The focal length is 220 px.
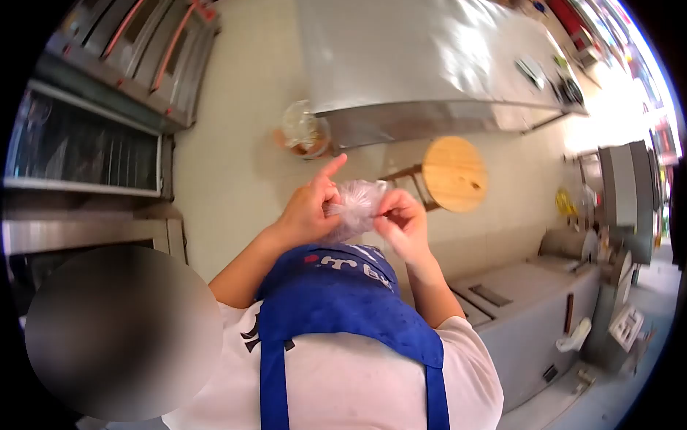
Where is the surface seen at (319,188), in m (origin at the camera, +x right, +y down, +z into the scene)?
(-0.032, -0.037, 0.305)

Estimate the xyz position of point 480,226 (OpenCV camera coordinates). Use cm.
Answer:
(83.6, 7.2, 118.6)

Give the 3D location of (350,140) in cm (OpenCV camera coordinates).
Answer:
(4.0, -42.1, 121.2)

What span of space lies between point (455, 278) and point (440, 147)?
96.4 centimetres

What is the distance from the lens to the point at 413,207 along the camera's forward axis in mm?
301

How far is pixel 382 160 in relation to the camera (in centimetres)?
136.9

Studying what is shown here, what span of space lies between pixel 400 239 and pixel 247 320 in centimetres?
21.7

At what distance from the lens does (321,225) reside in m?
0.32

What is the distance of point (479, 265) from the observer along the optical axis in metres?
1.24

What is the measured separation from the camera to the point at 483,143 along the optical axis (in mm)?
1219

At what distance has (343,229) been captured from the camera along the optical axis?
15.44 inches

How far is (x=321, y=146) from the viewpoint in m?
1.17

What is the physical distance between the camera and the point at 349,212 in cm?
33.6

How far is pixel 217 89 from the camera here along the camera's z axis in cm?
182.4
